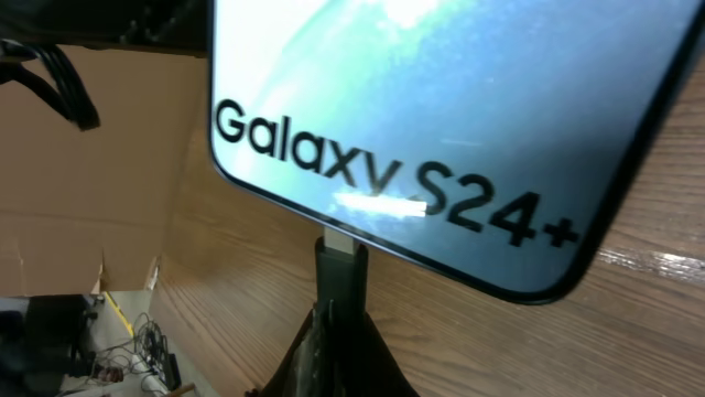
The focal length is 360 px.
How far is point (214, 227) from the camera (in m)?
0.678
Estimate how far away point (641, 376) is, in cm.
27.5
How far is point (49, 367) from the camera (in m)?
3.043
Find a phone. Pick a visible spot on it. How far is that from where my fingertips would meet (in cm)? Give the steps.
Where the fingertips would meet: pixel (348, 328), depth ≈ 9.5 cm
Phone: pixel (442, 122), depth ≈ 5.6 cm
Forward = object depth − fingertip depth = 5.6 − 9.5 = -3.9 cm
Right of the fingertips ≈ 1.5 cm
Down from the fingertips ≈ -4.6 cm
Straight-line distance = √(forward² + right² + down²) = √((-3.9)² + 1.5² + (-4.6)²) = 6.2 cm
